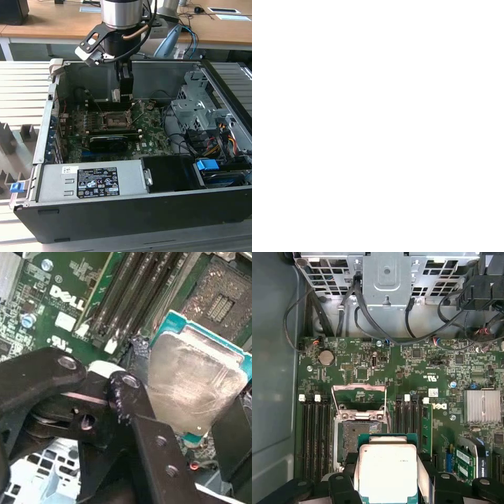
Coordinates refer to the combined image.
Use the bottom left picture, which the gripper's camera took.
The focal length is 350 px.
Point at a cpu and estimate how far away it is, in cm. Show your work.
Pixel: (196, 377)
Opposite edges: (149, 357), (228, 404)
Size in the image = sqrt((228 - 149)^2 + (404 - 357)^2) = 92 px
True size: about 4.0 cm
Depth = focal length * true size / size in the image = 350 * 4.0 / 92 = 15.2 cm
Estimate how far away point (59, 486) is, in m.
0.257
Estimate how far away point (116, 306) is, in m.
0.252
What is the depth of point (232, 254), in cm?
23.2
